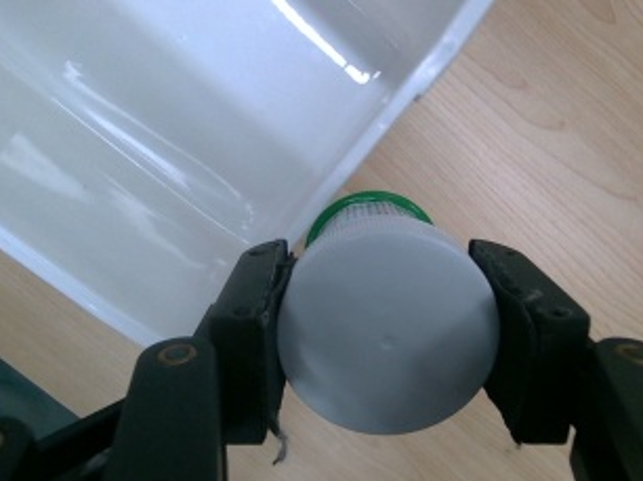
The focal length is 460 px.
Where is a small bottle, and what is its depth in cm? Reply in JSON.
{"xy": [389, 324], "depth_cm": 8.3}
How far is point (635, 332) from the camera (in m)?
0.293
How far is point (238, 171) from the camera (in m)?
0.270
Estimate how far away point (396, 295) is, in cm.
8.2
